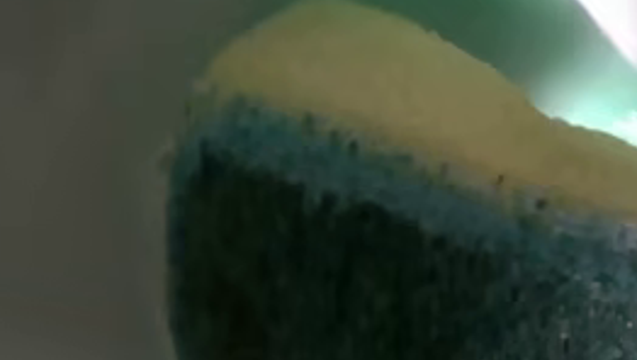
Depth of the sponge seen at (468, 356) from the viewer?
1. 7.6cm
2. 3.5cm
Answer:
1.
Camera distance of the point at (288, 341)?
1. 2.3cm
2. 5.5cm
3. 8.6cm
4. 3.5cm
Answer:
3.
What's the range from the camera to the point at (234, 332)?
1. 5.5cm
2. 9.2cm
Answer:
2.
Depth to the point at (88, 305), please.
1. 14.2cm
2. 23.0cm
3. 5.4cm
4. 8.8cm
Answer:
4.
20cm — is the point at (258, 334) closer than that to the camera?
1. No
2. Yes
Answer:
2.
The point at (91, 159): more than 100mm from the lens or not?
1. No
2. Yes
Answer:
1.
